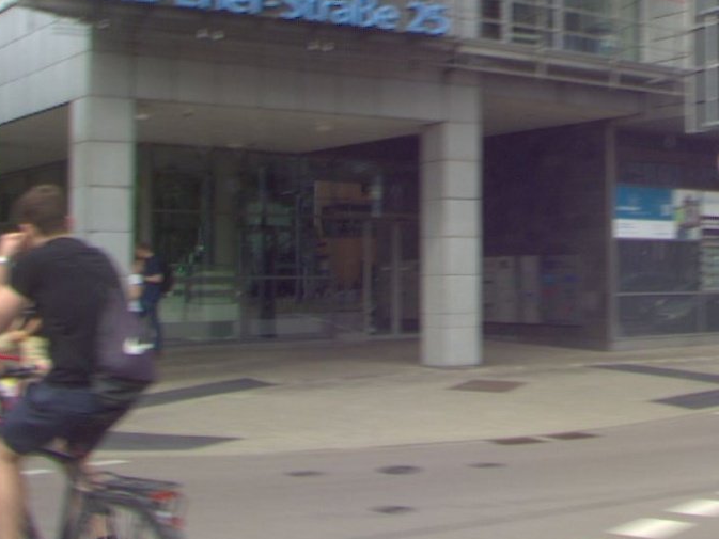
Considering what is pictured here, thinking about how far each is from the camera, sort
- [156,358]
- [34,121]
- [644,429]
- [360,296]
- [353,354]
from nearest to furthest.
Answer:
[156,358]
[644,429]
[34,121]
[353,354]
[360,296]

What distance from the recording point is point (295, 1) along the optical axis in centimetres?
1475

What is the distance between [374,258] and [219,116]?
978 cm

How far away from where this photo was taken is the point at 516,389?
14898 mm

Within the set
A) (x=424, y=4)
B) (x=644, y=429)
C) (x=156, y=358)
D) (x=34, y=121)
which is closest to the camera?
(x=156, y=358)

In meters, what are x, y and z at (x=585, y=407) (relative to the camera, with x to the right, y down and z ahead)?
(2.88, 1.72, 13.25)

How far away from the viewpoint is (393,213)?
84.8 feet

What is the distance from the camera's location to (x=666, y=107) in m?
18.7

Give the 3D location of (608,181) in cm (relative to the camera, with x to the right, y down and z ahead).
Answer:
(478, -162, 1986)

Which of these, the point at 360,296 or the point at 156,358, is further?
the point at 360,296

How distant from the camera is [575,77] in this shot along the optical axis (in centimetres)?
1832

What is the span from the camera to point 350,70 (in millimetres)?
16605

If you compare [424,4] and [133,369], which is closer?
[133,369]

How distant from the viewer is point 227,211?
21.0 meters

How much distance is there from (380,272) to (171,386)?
2208 centimetres

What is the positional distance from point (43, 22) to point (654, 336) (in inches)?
471

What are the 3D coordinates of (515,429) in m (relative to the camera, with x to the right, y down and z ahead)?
(1.75, 1.75, 11.84)

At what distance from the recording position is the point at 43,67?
17019 millimetres

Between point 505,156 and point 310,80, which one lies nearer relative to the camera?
point 310,80

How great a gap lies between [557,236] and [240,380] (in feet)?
25.5

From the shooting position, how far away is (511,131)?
21954 mm

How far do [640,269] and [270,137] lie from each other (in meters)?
7.44

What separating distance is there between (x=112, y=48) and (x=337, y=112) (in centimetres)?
325
